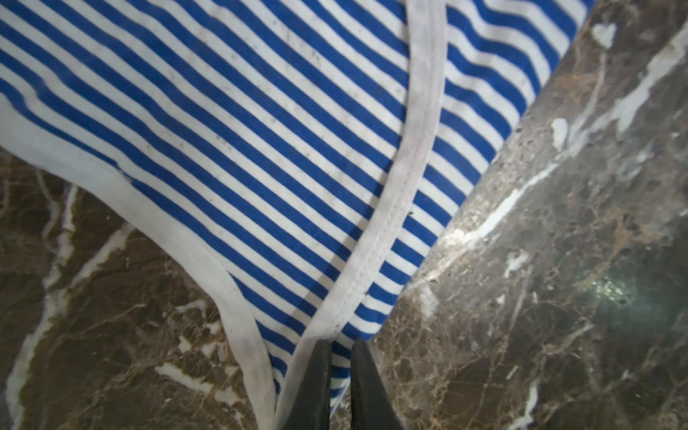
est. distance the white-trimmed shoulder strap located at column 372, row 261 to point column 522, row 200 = 0.070 meters
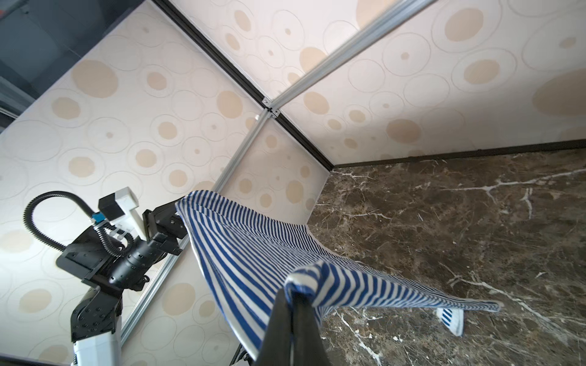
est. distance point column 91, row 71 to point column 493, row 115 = 1.105 meters
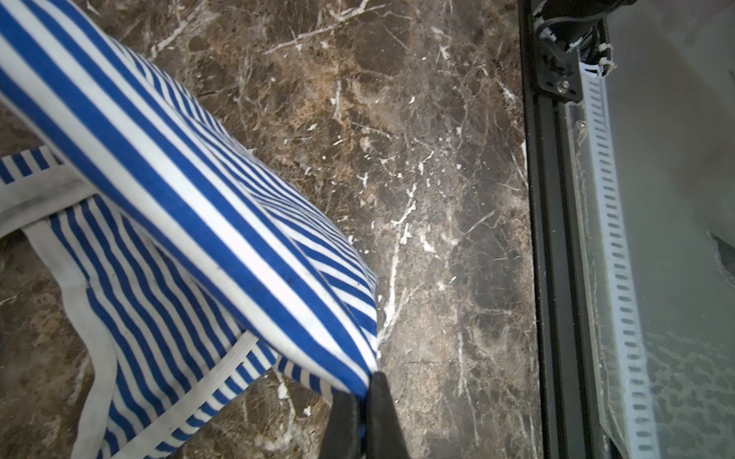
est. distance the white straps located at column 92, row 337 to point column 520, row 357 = 0.335 meters
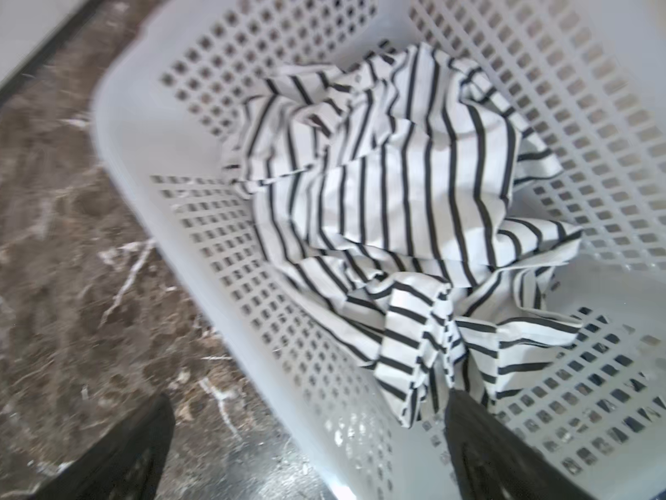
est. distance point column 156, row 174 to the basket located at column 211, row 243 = 0.051 meters
